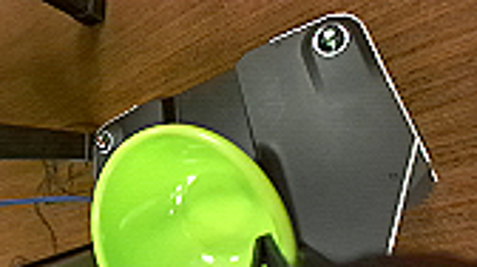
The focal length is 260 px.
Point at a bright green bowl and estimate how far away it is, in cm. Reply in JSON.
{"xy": [188, 203], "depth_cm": 16.9}
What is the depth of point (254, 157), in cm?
46.4
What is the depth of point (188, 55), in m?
0.802
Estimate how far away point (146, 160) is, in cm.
14.4
